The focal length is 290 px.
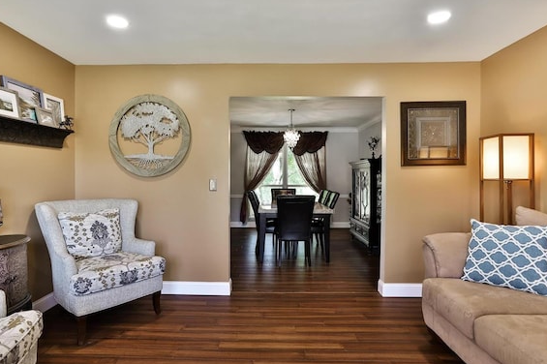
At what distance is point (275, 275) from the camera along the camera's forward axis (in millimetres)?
3575

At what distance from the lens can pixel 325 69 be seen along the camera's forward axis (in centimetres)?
298

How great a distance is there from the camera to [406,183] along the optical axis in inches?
118

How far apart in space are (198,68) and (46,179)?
1752 millimetres

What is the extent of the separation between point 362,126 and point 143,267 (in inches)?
208

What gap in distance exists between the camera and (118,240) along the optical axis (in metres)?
2.65

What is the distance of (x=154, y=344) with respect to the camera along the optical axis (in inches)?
84.3

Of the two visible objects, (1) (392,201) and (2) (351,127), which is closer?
(1) (392,201)

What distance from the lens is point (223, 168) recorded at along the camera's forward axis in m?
3.00

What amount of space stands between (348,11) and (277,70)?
1.07 m

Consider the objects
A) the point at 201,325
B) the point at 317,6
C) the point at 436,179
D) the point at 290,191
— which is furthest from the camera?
the point at 290,191

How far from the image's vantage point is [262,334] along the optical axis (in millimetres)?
2274

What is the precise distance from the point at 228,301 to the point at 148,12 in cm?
254

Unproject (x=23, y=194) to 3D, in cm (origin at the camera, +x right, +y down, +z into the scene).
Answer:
(-205, 10, 239)

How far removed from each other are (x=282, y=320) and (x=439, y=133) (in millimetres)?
2349

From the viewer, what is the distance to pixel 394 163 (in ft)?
9.80

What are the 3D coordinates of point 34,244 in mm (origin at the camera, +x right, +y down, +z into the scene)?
(-2061, 537, 2516)

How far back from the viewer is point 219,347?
2115 mm

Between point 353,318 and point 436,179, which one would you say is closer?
point 353,318

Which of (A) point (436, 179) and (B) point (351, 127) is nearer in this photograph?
(A) point (436, 179)

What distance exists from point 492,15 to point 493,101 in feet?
3.20

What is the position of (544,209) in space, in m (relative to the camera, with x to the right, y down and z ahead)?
(2.11, 0.21, 2.31)

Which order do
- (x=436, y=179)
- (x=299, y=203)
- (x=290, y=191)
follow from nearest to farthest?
(x=436, y=179) < (x=299, y=203) < (x=290, y=191)
